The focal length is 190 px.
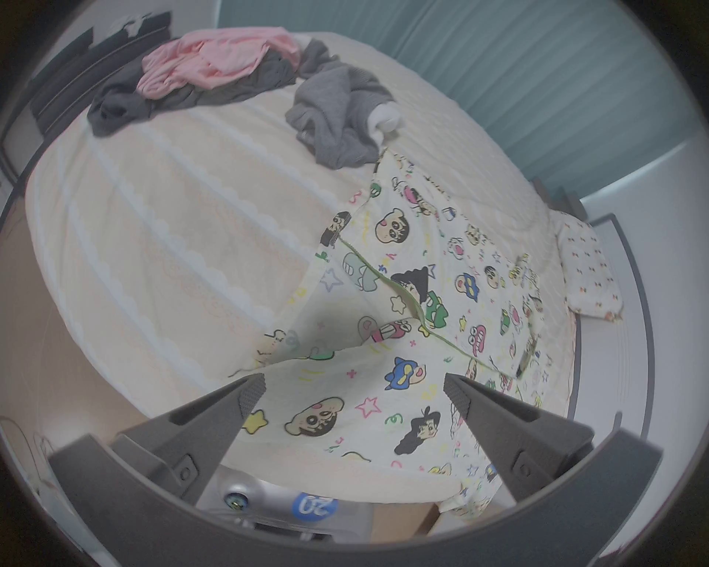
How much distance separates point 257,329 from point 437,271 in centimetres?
22.0

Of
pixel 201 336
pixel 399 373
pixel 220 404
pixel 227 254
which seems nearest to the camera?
pixel 220 404

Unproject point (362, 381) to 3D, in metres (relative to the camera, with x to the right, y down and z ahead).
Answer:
(0.009, 0.092, 0.167)

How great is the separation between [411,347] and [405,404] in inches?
2.53

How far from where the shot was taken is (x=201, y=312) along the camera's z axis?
141 mm

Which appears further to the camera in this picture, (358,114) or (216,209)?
(358,114)

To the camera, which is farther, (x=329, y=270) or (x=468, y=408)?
(x=329, y=270)

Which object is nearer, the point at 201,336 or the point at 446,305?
the point at 201,336

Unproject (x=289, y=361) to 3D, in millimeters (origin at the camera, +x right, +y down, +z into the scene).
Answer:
(-50, 62, 140)

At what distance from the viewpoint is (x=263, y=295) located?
167 mm

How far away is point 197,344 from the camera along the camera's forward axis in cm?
13.3

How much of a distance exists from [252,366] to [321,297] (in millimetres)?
89

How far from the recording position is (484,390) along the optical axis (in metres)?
0.06

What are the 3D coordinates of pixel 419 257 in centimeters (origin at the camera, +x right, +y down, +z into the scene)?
(7.7, -3.0, 21.5)

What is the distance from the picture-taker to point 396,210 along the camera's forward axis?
22.7 centimetres

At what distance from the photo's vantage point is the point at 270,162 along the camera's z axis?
206mm

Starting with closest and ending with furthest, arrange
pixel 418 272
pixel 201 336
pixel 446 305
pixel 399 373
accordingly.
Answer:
1. pixel 201 336
2. pixel 399 373
3. pixel 418 272
4. pixel 446 305

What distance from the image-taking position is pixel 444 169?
1.179 ft

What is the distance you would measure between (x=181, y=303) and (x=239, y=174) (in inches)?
6.21

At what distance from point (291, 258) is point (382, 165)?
18.7 centimetres

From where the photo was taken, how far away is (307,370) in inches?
5.63

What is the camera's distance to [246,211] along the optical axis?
181mm

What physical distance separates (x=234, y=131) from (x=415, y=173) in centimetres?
28.6
